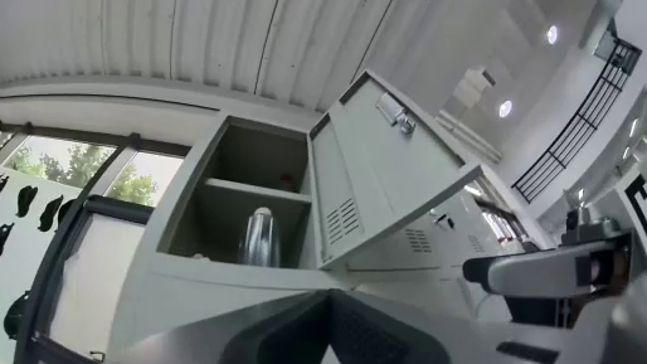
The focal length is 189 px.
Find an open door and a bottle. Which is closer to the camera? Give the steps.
Open door: pixel (382, 174), depth: about 27.7 cm
Bottle: pixel (259, 237), depth: about 35.6 cm
Comparison: 27.7 < 35.6
Closer: open door
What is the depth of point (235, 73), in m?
1.227
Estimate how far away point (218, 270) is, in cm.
22.7
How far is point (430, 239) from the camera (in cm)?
44.0
